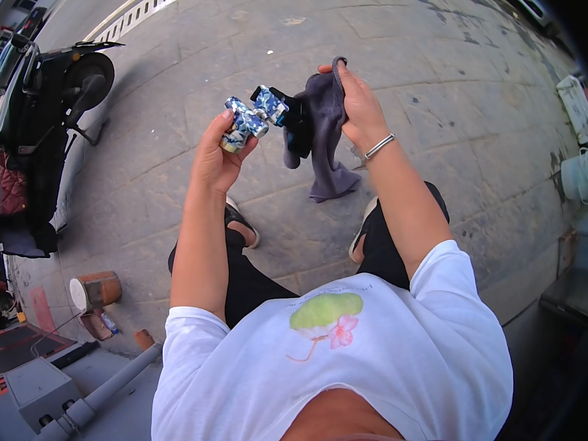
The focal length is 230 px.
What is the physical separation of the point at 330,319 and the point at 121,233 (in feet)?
3.536

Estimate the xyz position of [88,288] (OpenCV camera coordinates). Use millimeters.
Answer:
(-911, 314, 669)

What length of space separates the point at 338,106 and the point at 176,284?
0.343 meters

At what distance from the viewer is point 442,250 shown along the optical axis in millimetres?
268

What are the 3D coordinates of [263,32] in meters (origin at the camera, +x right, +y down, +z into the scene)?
(-0.120, -0.926, 0.829)

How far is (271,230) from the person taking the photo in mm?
803

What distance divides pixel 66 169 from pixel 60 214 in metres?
0.329

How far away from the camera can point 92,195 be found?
0.903 meters

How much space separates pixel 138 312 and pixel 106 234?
17.83 inches

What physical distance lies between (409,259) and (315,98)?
277mm

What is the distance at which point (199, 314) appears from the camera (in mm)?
291

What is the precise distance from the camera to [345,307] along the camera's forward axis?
0.936 feet

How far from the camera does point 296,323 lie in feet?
0.933

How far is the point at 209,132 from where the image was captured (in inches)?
10.23

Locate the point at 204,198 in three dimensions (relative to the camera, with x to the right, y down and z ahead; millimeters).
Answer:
(-116, -29, 280)

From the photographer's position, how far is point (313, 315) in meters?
0.294

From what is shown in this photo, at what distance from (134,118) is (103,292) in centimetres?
90.0

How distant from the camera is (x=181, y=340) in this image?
23.6cm
